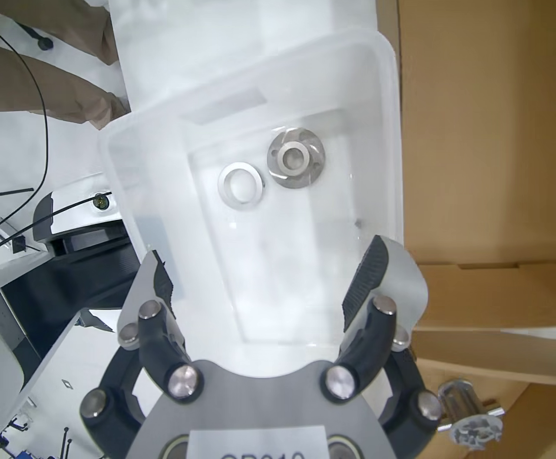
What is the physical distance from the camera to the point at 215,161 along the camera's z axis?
0.764ft

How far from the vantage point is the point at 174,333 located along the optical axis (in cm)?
7.7

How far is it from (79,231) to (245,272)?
0.715 m

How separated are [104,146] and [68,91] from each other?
68.6cm

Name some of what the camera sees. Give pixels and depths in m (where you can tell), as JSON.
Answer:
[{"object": "grey flanged disc", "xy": [295, 159], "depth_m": 0.213}, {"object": "clear plastic bin", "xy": [387, 129]}, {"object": "silver ring", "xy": [239, 184]}]

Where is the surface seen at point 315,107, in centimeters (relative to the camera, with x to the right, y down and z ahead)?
(4.1, -11.3, 19.7)

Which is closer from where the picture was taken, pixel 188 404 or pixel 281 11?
pixel 188 404

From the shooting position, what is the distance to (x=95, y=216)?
24.48 inches

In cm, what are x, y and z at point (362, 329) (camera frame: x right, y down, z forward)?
(3.1, 3.6, 7.1)

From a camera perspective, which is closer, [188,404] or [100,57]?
[188,404]

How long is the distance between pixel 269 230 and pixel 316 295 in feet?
0.327

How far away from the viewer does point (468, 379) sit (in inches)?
9.69

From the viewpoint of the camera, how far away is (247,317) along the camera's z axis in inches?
11.48

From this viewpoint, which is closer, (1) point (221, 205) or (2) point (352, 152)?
(2) point (352, 152)

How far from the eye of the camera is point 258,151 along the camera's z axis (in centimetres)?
22.0

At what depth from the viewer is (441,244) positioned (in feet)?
0.678

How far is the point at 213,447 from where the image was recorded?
0.143ft

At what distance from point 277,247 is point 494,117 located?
0.242 meters
